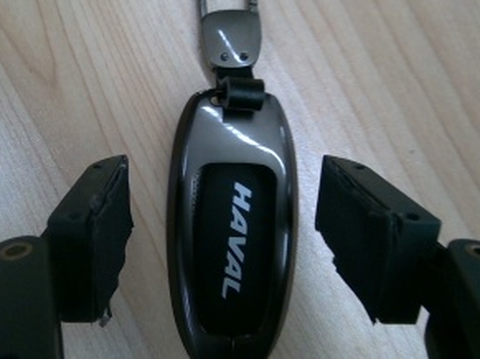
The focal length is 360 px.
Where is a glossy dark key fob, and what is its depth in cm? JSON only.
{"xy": [231, 195], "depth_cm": 11.0}
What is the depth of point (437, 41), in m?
0.130
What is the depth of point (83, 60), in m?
0.129
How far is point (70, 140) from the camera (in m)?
0.128
